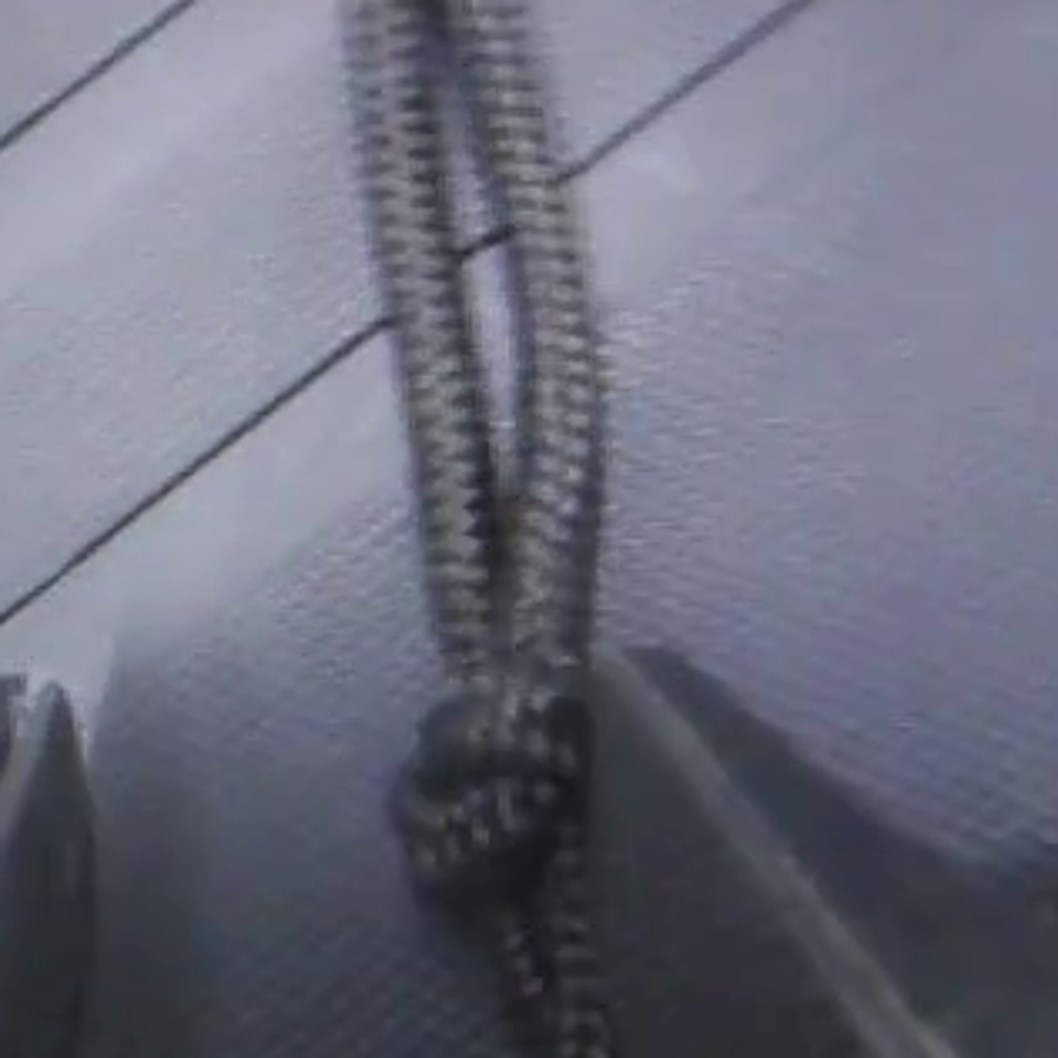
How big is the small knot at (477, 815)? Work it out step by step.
Actual size ~ 1.8 cm
Opposite edges: (443, 894), (539, 676)
Size in pixels = sqrt((539 - 443)**2 + (894 - 676)**2) = 238 px
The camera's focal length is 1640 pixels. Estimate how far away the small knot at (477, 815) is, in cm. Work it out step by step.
Depth = focal length * actual size / size in pixels = 1640 * 1.8 / 238 = 12.4 cm
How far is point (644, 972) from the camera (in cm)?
10.6
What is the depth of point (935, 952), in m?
0.075
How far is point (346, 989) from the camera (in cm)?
12.4
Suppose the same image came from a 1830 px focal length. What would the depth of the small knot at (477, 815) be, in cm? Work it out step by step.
Depth = focal length * actual size / size in pixels = 1830 * 1.8 / 238 = 13.8 cm
